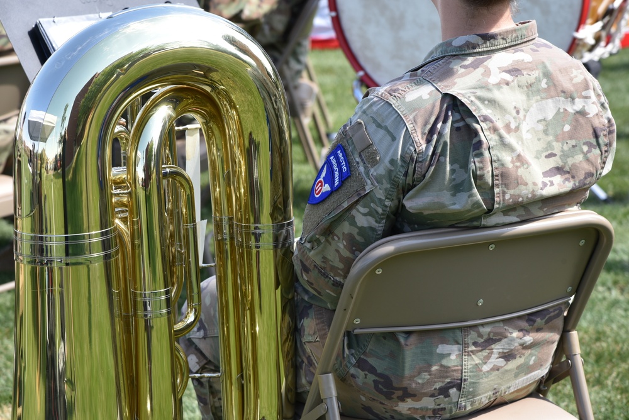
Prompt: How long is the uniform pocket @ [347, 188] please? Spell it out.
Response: Twenty centimetres

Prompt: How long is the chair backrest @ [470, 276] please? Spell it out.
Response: Forty-five centimetres

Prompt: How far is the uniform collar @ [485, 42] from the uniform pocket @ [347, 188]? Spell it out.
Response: Thirty-three centimetres

